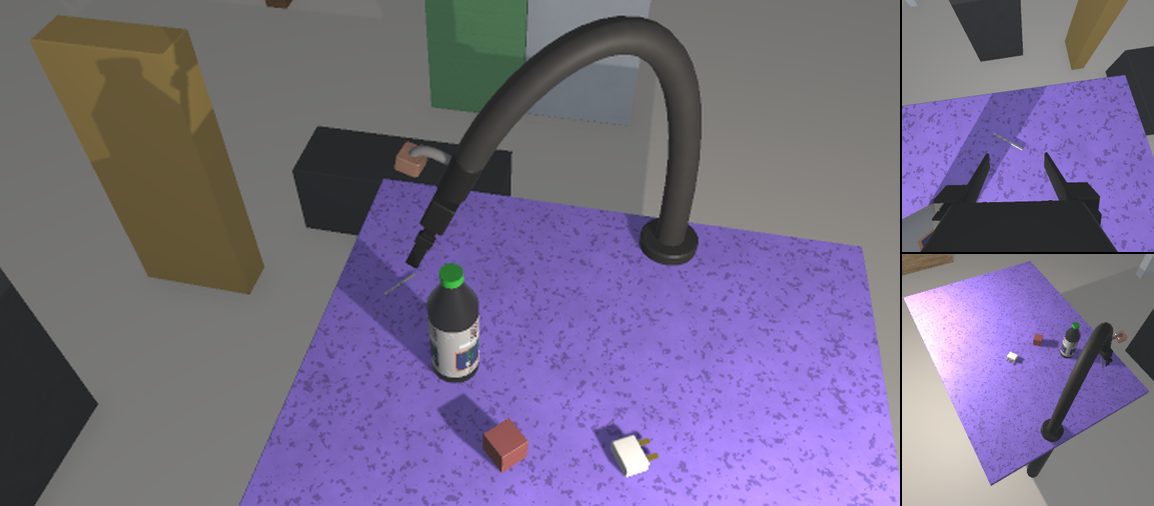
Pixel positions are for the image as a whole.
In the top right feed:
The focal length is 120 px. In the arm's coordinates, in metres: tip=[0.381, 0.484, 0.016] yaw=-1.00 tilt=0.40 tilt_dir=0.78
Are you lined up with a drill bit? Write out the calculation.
Drill bit: pixel (1010, 142)
Spot straight below the gripper: (1020, 158)
Offset right in the picture ≈ -0.018 m
Offset up in the picture ≈ 0.028 m
Picture right, in the arm's axes = (cos(yaw), sin(yaw)) = (cos(-1.00), sin(-1.00)) = (0.540, -0.841)
Picture up, in the arm's axes = (-sin(yaw), cos(yaw)) = (0.841, 0.540)
Move = offset right × picture right + offset up × picture up = -0.018 × (0.540, -0.841) + 0.028 × (0.841, 0.540) = (0.014, 0.030) m
Target = tip + move = (0.381, 0.484) + (0.014, 0.030) = (0.395, 0.514) m
Distance to move = √(0.014² + 0.030²) = 0.033 m
Lined up (within 0.02 m)? 0.033 ≥ 0.02, so no
